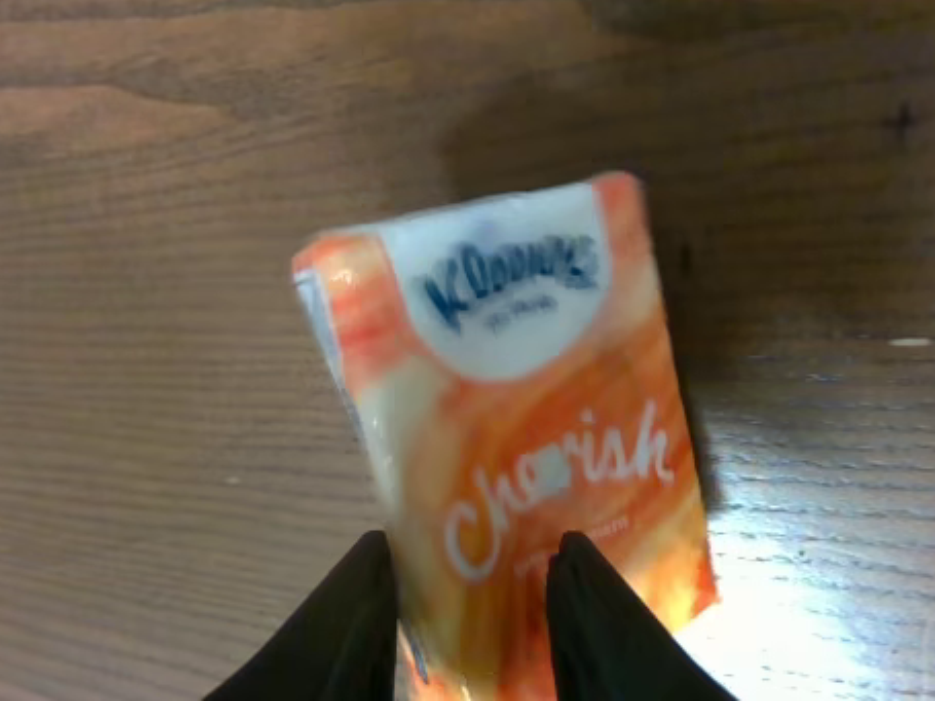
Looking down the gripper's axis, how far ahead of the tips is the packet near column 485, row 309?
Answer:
0.4 inches
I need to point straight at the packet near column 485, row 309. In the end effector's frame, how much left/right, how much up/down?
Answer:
right by 0.1 inches / up by 1.4 inches
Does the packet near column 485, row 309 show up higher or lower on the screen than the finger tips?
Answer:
higher
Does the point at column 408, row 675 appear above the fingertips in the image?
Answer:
nope
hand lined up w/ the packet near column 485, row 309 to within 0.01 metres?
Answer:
nope
